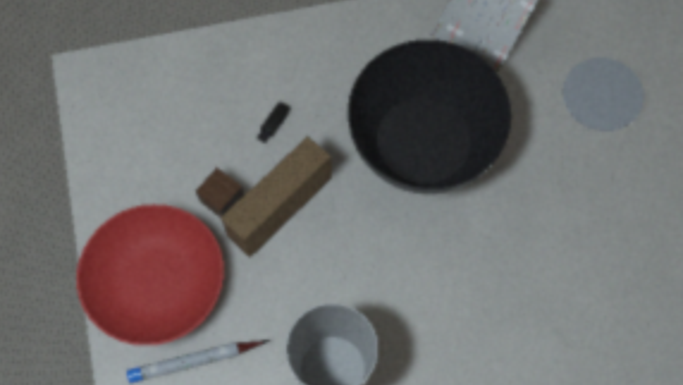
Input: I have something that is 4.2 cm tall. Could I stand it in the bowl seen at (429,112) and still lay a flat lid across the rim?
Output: Yes
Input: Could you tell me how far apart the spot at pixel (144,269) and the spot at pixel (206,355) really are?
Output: 11.7 cm
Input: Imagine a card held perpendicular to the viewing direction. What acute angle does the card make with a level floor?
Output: 20 degrees
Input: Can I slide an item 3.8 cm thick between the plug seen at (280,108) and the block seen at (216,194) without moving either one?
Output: Yes
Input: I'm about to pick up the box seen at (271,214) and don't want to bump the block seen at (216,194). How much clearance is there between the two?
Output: 1.6 cm
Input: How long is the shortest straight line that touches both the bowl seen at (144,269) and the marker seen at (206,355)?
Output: 2.1 cm
